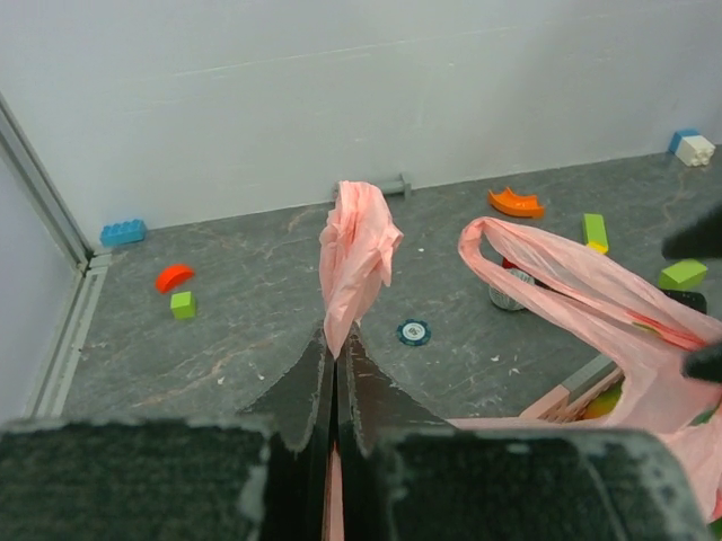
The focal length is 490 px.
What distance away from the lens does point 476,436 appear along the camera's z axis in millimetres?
33

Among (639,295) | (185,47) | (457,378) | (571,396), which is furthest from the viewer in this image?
(185,47)

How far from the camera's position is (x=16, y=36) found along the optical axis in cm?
57.1

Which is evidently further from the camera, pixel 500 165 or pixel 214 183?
pixel 500 165

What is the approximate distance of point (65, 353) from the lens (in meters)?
0.603

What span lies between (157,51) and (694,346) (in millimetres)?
645

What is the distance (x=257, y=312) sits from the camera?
0.633 meters

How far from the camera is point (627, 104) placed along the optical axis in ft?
2.545

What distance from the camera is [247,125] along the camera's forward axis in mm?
697

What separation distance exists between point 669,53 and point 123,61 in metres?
0.770

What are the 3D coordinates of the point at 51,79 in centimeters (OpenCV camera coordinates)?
(-39.8, -24.6, 60.9)

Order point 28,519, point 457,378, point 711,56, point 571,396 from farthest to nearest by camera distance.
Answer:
1. point 711,56
2. point 457,378
3. point 571,396
4. point 28,519

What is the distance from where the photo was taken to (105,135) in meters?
0.671

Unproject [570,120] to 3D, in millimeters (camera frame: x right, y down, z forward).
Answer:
(329, -237, 779)

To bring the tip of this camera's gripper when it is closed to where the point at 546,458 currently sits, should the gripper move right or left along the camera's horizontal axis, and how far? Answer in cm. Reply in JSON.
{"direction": "right", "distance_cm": 1.9}

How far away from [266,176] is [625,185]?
22.16 inches

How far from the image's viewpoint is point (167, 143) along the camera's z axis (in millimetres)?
693

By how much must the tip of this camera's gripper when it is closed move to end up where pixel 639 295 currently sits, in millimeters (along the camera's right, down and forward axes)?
(147, -6, 99)

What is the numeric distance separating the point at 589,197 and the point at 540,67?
0.210 m

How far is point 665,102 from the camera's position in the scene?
78.5 centimetres

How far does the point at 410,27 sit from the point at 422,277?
332 mm

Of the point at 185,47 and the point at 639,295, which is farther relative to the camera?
the point at 185,47

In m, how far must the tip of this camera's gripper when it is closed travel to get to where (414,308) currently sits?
0.477

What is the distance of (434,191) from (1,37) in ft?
2.024

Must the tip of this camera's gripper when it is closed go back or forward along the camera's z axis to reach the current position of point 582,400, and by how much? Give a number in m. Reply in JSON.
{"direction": "forward", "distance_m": 0.305}

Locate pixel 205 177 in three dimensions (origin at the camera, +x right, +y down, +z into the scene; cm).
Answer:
(-23.8, -14.2, 74.0)
